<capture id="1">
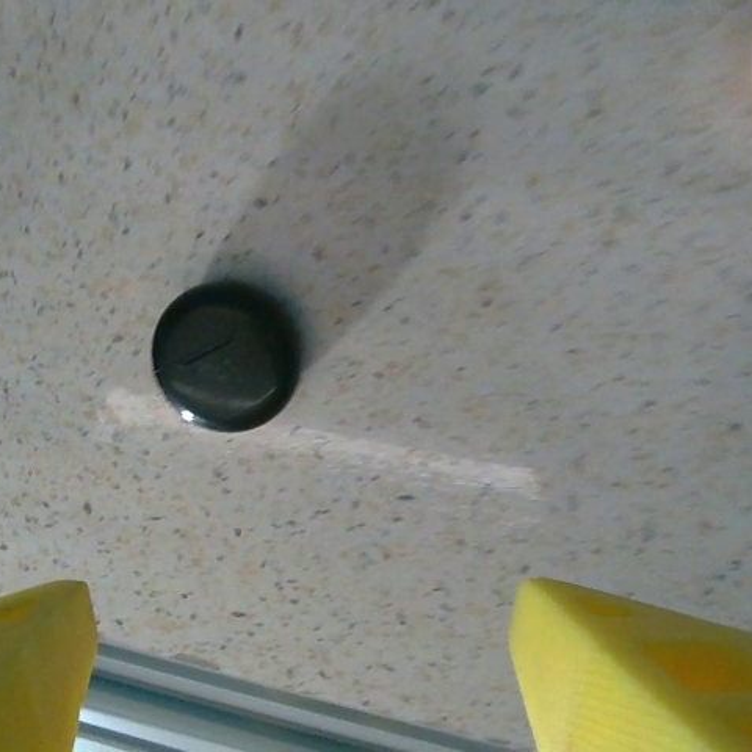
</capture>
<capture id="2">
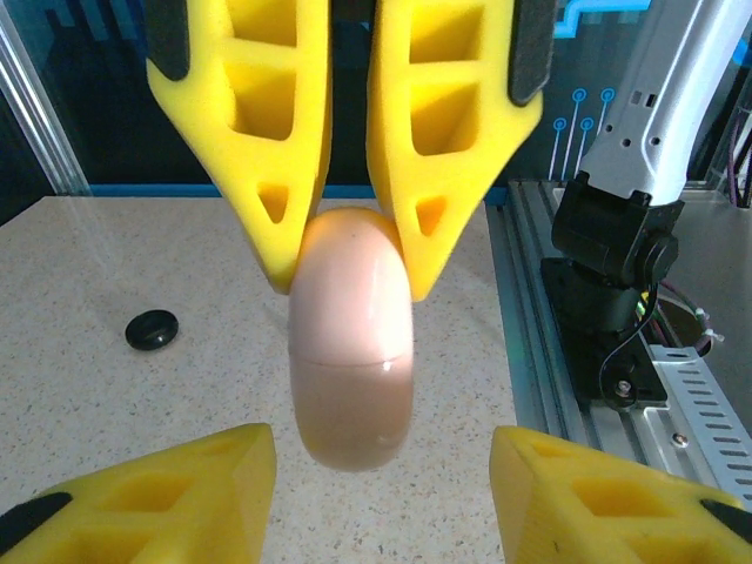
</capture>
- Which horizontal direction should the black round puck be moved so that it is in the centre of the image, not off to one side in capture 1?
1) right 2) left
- 1)
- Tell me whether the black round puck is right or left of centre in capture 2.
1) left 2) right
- 1)
